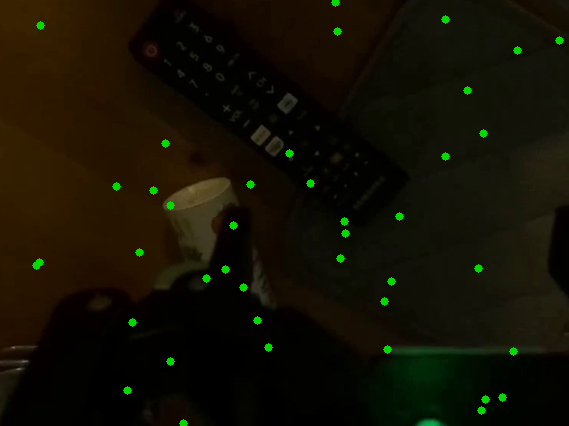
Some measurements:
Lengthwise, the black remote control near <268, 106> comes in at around 6.8 inches.
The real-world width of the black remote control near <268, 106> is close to 1.6 inches.
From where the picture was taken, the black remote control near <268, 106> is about 11.9 inches away.
